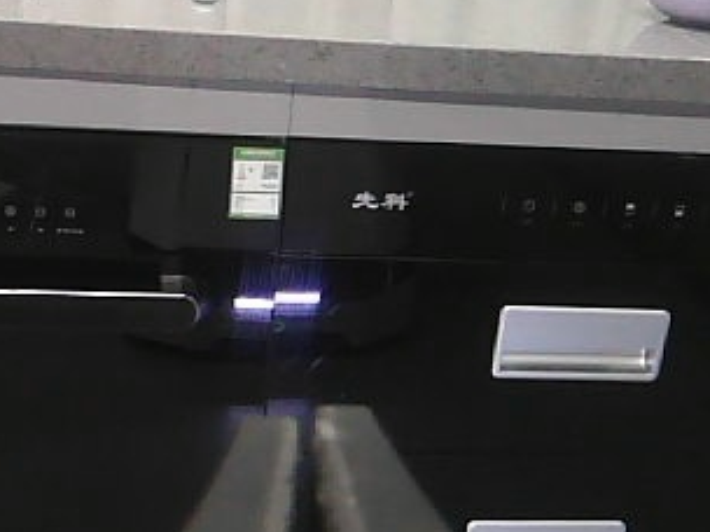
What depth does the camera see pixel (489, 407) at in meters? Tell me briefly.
Pixel (489, 407) sits about 1.104 meters away.
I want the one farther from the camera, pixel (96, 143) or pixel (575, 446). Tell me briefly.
Farther: pixel (575, 446)
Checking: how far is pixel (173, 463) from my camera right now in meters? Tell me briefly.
About 1.069 meters.
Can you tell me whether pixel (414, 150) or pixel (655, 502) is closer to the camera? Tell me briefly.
Closer: pixel (414, 150)
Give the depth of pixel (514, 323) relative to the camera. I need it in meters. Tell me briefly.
Pixel (514, 323) sits about 1.071 meters away.
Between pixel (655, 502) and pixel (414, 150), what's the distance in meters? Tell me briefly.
Just about 0.458 meters.
